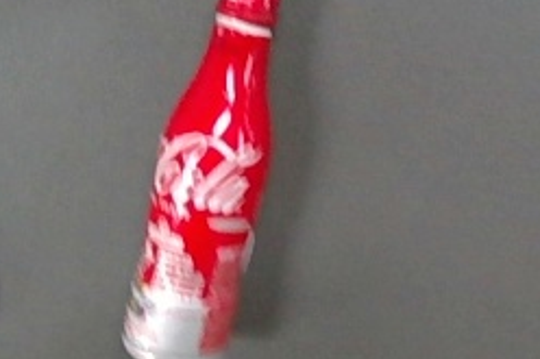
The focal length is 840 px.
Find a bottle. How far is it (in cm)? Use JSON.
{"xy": [214, 153], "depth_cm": 37.6}
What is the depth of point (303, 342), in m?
0.450
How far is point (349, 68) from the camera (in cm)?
41.5
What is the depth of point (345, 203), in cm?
43.1
